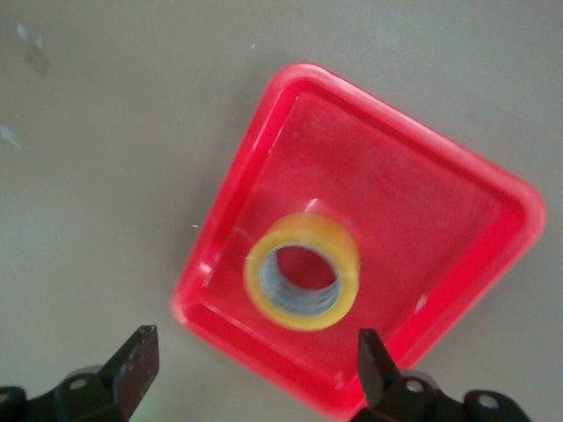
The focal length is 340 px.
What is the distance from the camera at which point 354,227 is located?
1.146ft

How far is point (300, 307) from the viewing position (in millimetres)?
358

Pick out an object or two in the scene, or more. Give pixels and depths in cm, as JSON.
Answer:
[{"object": "tray", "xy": [422, 202], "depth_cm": 32.3}]

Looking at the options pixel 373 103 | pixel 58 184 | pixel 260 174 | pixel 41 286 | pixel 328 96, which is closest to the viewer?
pixel 373 103

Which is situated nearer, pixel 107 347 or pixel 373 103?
pixel 373 103

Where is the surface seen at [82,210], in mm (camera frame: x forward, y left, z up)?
(436, 260, 2)

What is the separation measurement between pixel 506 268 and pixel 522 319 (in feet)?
0.265

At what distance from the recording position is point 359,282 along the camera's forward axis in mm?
368

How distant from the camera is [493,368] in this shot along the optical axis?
36.0 centimetres

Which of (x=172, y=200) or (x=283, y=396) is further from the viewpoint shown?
(x=283, y=396)

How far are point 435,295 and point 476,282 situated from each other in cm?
4.6

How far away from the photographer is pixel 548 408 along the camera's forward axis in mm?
358

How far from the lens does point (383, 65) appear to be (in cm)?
29.5

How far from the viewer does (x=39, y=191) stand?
1.457ft

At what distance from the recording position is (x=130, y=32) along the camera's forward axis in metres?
0.344

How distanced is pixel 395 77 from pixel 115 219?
35.8 centimetres

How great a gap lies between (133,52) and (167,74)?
4.4 centimetres

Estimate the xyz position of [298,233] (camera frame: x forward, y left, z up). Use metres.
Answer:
(0.312, -0.014, -0.019)
